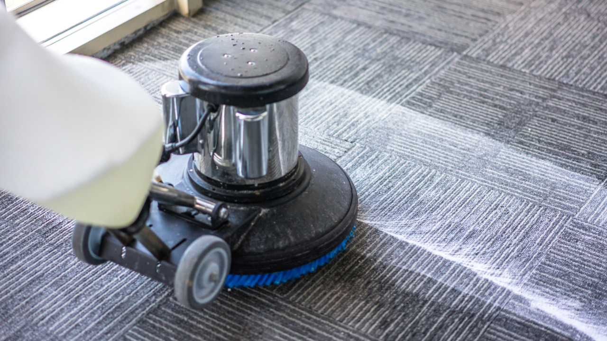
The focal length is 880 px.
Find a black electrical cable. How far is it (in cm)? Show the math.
Position in the image: (190, 137)
Edge pixels: (160, 161), (218, 105)
Size in the image = √((218 − 160)² + (161 − 105)²) = 81 px
True size ≈ 15.1 cm
Distance = focal length × true size / size in the image = 880 × 15.1 / 81 = 164.0 cm
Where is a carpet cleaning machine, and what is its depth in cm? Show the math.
Position in the image: (232, 179)
Edge pixels: (188, 305), (281, 40)
Size in the image = √((281 − 188)² + (305 − 40)²) = 281 px
True size ≈ 53.0 cm
Distance = focal length × true size / size in the image = 880 × 53.0 / 281 = 166.0 cm
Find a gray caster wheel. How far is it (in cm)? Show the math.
Position in the image: (202, 272)
Edge pixels: (187, 306), (218, 237)
Size in the image = √((218 − 187)² + (306 − 237)²) = 76 px
True size ≈ 13.6 cm
Distance = focal length × true size / size in the image = 880 × 13.6 / 76 = 157.5 cm
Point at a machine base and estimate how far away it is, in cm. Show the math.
Position in the image: (250, 224)
Edge pixels: (99, 249), (355, 205)
Size in the image = √((355 − 99)² + (249 − 205)²) = 260 px
True size ≈ 50.0 cm
Distance = focal length × true size / size in the image = 880 × 50.0 / 260 = 169.2 cm
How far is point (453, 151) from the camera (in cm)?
216.6
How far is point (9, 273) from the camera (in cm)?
175.4
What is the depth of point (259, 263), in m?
1.656
